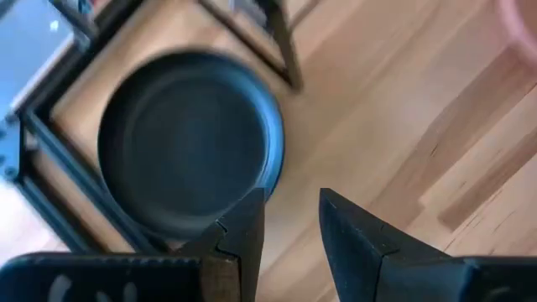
**Determine whether the gripper is lined up with the black plate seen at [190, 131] to a tolerance of 0.05 m.**
No

**would 0.3 m of forward travel leave the gripper short of the black plate**
No

